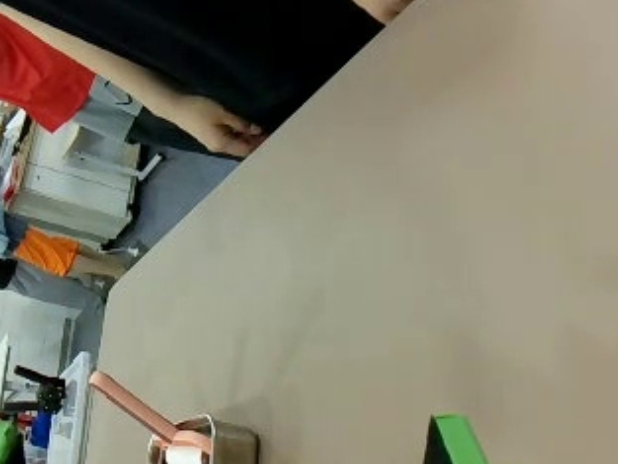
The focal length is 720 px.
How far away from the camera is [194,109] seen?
92.7 centimetres

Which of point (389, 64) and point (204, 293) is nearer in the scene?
point (389, 64)

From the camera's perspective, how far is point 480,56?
0.553 meters

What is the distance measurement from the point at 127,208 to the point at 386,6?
350.0cm

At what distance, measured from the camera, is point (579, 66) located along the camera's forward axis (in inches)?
17.83

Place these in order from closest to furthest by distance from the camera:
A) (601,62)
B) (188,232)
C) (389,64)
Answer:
(601,62), (389,64), (188,232)

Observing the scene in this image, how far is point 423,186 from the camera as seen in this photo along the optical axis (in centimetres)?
57.8

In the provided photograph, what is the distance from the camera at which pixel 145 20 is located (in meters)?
0.754

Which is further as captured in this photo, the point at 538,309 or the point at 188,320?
the point at 188,320

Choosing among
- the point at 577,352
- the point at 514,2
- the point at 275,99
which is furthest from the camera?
the point at 275,99

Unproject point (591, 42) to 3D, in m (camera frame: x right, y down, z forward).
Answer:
(0.192, -0.127, 0.447)

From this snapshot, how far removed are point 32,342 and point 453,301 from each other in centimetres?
483.5

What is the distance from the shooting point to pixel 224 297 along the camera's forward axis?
0.869m

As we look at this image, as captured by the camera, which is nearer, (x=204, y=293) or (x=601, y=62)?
(x=601, y=62)

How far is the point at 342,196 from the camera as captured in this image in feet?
2.253

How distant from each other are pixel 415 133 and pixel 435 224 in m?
0.094

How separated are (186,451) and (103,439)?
0.505 m

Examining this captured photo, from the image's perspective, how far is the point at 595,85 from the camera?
17.21 inches

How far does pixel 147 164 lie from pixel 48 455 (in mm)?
2087

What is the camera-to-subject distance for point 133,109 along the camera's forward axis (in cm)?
254.8

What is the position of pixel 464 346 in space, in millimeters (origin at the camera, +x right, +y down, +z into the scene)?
(109, 79, 487)

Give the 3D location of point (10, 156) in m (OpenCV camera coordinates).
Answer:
(-1.693, -0.437, 3.824)

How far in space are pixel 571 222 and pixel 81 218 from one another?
3721mm
